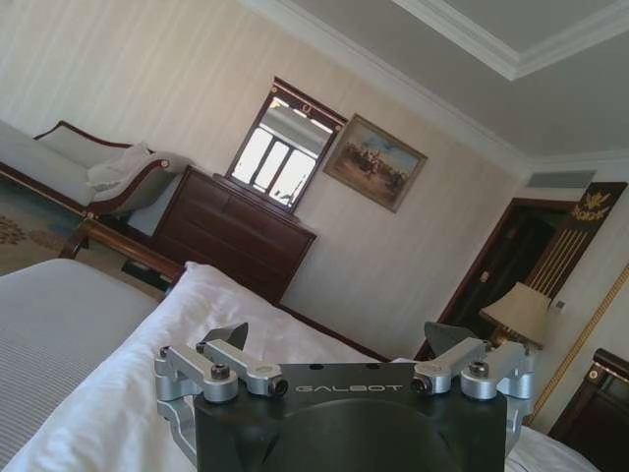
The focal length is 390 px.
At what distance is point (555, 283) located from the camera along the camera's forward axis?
2678 mm

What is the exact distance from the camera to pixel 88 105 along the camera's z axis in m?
3.270

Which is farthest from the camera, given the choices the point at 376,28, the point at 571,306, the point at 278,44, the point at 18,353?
the point at 278,44

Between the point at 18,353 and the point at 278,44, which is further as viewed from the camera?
the point at 278,44

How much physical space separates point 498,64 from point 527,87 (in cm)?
25.2

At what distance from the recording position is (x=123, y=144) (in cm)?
333.3

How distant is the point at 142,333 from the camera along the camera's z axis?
1034 mm

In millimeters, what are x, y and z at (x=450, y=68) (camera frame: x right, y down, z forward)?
(1012, -1294, 2894)

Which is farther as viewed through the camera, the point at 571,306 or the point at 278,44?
the point at 278,44

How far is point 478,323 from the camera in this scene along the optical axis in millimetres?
3553

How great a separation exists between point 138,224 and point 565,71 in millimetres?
3359

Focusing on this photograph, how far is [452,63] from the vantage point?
282.6cm

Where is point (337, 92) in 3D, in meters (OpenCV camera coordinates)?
(0.194, -1.319, 3.452)

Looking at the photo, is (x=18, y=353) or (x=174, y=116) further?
(x=174, y=116)

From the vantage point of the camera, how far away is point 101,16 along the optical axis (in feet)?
10.424

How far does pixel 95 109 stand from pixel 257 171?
1.453m

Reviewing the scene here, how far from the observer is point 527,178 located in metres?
3.662

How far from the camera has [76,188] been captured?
2691 millimetres

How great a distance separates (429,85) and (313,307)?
2264 mm

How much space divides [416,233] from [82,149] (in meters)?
3.027

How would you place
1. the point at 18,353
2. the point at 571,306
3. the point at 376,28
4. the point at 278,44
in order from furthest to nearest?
the point at 278,44, the point at 376,28, the point at 571,306, the point at 18,353

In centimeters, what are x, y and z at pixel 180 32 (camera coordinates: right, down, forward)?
(-114.7, -175.7, 325.5)

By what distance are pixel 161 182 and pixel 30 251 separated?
103.3cm
